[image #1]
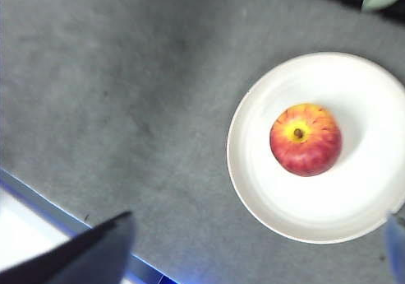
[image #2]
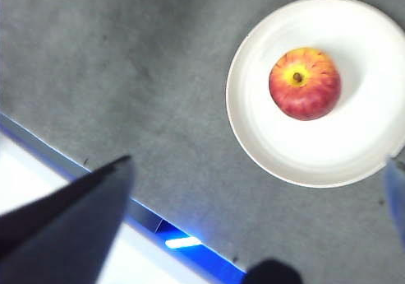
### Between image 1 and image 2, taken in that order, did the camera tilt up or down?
down

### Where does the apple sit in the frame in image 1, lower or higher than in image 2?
lower

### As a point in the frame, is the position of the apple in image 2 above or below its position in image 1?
above

